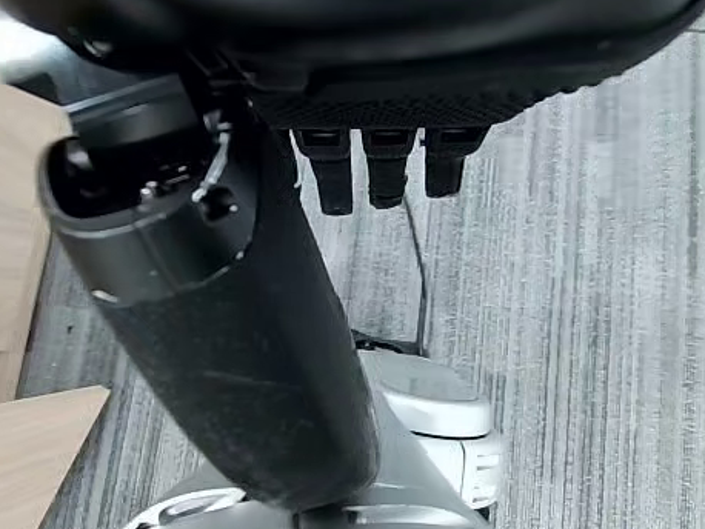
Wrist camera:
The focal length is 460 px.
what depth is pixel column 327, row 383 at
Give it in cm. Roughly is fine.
8 cm.
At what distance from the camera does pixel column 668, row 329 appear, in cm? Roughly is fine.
56 cm.
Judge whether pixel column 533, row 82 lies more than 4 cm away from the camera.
Yes.
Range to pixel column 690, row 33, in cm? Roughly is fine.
60 cm.
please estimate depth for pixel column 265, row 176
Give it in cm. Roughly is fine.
6 cm.
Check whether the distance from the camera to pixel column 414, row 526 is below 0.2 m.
Yes.
